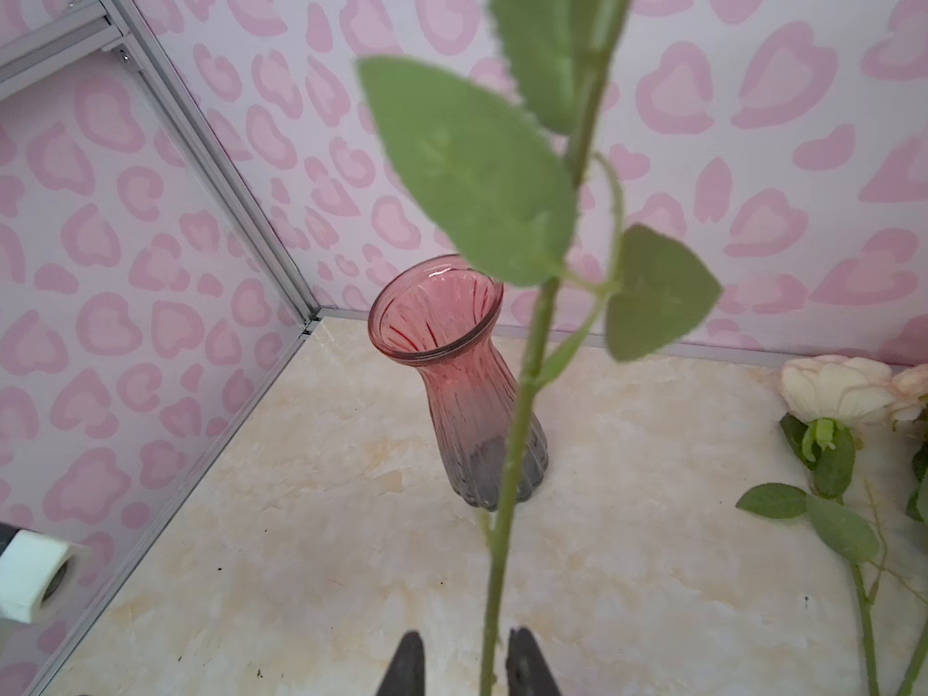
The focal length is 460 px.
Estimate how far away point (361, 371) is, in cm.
62.9
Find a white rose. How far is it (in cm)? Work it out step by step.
Location: (834, 387)
Edges: (837, 420), (840, 356)
Size in the image = √((840 − 837)² + (420 − 356)²) = 64 px
True size ≈ 4.9 cm
Distance = focal length × true size ÷ size in the image = 460 × 4.9 ÷ 64 = 35.2 cm
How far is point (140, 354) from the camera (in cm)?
58.6
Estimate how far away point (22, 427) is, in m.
0.496
